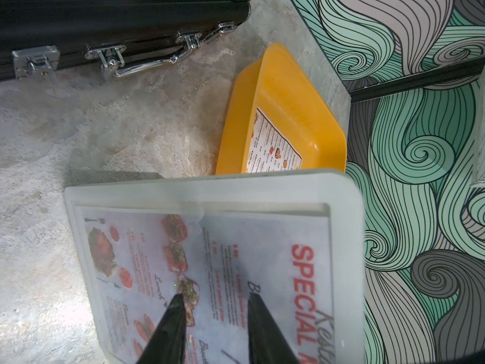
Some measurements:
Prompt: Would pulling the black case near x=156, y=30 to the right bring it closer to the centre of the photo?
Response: Yes.

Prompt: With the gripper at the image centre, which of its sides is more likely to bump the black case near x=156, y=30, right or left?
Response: Left.

